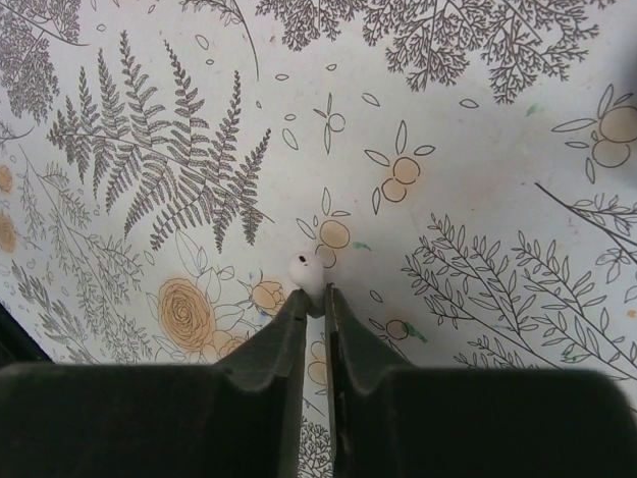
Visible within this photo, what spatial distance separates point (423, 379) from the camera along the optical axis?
34 mm

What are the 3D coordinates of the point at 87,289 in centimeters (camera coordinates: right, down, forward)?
(-14.2, 3.1, 24.3)

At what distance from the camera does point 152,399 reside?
1.30 inches

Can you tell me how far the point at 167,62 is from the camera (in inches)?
7.13

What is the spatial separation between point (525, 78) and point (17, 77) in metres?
0.274

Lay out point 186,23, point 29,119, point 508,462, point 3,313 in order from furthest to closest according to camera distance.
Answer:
point 3,313 → point 29,119 → point 186,23 → point 508,462

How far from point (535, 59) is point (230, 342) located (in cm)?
16.6

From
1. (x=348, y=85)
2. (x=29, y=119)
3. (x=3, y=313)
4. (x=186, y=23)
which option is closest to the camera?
(x=348, y=85)

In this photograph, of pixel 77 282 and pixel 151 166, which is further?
pixel 77 282

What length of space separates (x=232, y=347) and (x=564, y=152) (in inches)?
6.17

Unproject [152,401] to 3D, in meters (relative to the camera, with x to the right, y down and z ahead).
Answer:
(-0.014, 0.013, 0.033)

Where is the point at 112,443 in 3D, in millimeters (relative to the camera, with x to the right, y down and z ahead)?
(-16, 16, 31)

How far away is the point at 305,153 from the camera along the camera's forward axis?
15.6 centimetres

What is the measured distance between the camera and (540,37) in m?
0.113

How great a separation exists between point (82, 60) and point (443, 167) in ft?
0.639

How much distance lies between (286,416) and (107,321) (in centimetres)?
21.4

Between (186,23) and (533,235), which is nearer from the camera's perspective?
(533,235)

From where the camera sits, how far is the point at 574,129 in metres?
0.113

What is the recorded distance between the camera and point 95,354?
0.251m

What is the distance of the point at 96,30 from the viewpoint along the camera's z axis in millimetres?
200

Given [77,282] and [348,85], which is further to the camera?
[77,282]

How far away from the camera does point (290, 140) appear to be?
0.158 m
